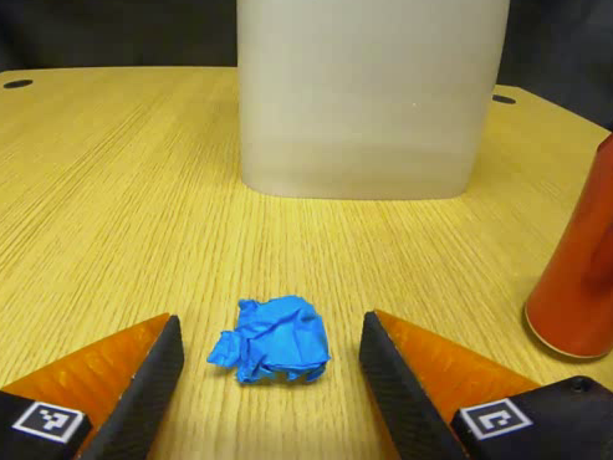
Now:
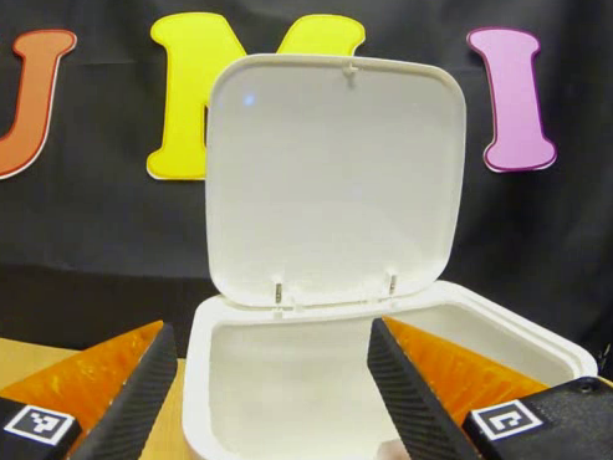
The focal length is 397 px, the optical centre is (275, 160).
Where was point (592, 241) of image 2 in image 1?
[601, 32]
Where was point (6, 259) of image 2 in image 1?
out of view
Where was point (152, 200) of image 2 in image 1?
out of view
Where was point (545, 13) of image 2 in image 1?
out of view
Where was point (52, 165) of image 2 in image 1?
out of view
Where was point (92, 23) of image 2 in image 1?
out of view
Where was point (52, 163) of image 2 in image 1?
out of view
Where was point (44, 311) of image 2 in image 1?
[109, 33]
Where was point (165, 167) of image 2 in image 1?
out of view
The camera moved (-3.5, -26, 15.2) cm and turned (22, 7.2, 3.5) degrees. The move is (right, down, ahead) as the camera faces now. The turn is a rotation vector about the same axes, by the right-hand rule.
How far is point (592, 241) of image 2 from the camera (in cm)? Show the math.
In image 1: (601, 32)
Lens distortion: too large to triangulate
Depth by eye ≈ 56.5 cm
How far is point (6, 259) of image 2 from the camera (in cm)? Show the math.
In image 1: out of view, so can't triangulate
Depth by eye ≈ 50.3 cm
